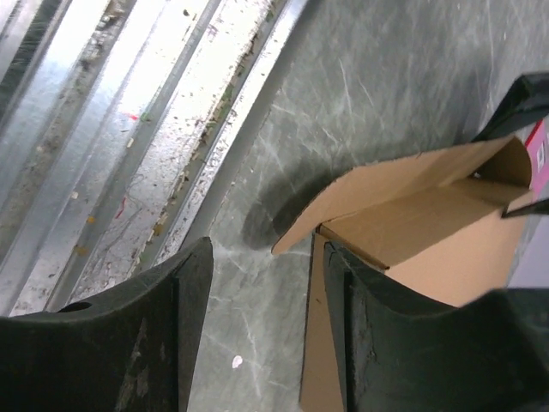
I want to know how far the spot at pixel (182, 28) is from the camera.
The depth is 147 millimeters.

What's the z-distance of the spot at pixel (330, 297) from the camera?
It's 128 millimeters away.

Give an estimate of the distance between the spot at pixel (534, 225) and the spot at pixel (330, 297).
Around 711 millimeters, point to point.

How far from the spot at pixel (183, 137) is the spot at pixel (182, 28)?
My estimate is 48 millimeters.

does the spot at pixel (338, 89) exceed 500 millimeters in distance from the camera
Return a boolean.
false

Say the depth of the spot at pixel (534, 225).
About 654 millimeters.

